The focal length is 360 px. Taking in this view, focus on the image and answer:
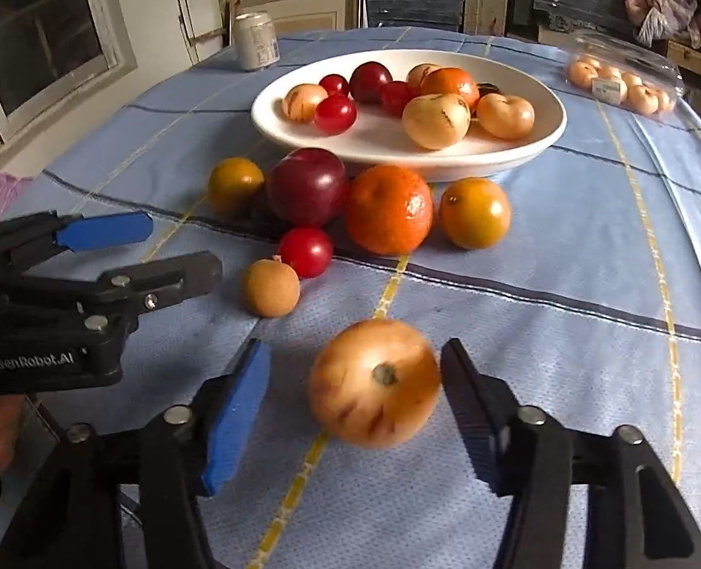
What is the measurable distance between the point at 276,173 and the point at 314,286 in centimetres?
5.9

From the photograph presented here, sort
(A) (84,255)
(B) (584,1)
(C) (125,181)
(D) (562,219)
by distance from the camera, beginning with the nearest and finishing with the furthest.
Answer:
(D) (562,219), (A) (84,255), (C) (125,181), (B) (584,1)

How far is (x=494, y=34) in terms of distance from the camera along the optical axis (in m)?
1.015

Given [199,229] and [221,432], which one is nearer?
[221,432]

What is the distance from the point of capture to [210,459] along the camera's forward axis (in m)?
0.067

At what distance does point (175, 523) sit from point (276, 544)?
7.9cm

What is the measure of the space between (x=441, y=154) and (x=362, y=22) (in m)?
1.301

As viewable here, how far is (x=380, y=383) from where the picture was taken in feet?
0.366

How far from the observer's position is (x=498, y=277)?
17.1cm

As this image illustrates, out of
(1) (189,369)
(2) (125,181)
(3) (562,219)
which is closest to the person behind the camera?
(1) (189,369)

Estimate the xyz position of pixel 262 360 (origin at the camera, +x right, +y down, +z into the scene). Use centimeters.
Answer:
(-2.8, 2.5, 11.1)

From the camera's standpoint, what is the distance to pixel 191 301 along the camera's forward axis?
0.591 ft

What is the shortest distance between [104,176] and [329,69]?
0.869 feet

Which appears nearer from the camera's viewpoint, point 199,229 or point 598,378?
point 598,378

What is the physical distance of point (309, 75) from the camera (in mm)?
310

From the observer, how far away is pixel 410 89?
0.846ft

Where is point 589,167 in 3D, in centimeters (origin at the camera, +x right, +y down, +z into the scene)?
(18.9, -8.8, 22.3)

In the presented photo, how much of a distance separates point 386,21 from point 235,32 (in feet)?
3.423

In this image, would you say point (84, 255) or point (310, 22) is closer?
point (84, 255)

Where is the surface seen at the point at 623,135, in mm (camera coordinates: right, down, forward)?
(276, -144, 256)

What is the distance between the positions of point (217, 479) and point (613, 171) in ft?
1.029

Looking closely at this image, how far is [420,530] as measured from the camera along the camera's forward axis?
103 mm

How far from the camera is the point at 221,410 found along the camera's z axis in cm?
7.9
